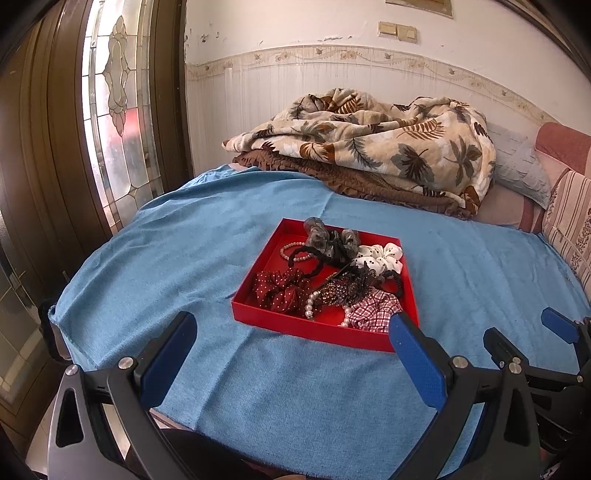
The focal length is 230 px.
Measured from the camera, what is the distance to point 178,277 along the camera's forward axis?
0.34 meters

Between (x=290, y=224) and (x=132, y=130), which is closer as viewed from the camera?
(x=290, y=224)

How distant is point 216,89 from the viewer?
916mm

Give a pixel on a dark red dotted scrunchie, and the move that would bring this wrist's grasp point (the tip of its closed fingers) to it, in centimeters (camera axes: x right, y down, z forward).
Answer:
[283,290], offset (-1.3, 2.0, 16.4)

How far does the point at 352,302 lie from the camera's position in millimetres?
289

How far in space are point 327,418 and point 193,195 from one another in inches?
25.31

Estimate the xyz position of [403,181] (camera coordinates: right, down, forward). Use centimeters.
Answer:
(32.8, -20.1, 60.4)

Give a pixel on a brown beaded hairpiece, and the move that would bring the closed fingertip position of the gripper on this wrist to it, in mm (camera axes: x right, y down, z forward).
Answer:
(342, 290), offset (64, 20, 160)

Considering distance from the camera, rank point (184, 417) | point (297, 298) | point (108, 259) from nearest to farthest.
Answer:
point (184, 417) → point (297, 298) → point (108, 259)

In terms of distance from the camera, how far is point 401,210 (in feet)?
2.00

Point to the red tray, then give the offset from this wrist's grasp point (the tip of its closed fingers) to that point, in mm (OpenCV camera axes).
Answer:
(314, 331), offset (25, 61, 122)

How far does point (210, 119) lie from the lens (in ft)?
3.36

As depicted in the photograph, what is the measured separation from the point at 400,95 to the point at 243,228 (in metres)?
0.85

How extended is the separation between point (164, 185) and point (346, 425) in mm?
1170

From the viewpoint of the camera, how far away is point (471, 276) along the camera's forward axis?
1.206ft

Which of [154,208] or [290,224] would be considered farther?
[154,208]

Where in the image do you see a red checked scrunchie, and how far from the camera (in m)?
[373, 310], 0.270 m

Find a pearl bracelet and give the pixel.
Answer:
(309, 305)

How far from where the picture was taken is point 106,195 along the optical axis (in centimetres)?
65.9

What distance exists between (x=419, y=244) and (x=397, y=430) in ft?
1.30

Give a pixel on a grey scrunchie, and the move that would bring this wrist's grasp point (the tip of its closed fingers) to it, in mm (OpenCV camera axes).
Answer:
(325, 236), offset (54, -54, 247)

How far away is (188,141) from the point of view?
1.02 metres

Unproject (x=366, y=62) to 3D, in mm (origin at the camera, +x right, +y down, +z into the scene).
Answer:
(308, -783, 684)
